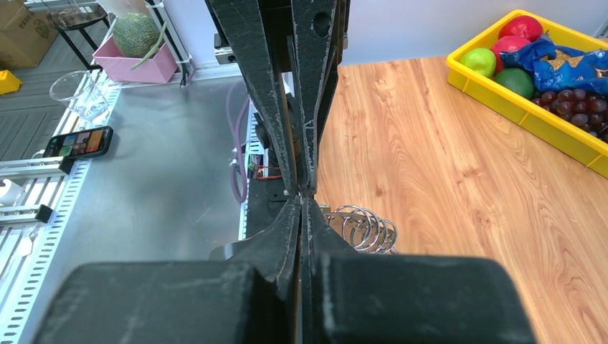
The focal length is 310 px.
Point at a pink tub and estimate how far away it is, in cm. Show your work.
Position in the image: (155, 72)
Endpoints: (93, 56), (176, 67)
Size in pixels = sqrt((176 - 93)^2 + (67 - 56)^2) = 84 px
True size ≈ 20.0 cm
Depth = focal length * true size / size in pixels = 310 * 20.0 / 84 = 73.8 cm
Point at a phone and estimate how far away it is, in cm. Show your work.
Position in the image: (81, 145)
Endpoints: (44, 151), (111, 139)
Size in pixels = sqrt((111 - 44)^2 + (151 - 139)^2) = 68 px
True size ≈ 15.1 cm
Depth = focal length * true size / size in pixels = 310 * 15.1 / 68 = 68.8 cm
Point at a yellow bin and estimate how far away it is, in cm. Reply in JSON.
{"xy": [564, 136], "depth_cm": 51.9}
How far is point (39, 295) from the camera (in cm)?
50.5
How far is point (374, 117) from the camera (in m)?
0.636
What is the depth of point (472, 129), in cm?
59.5
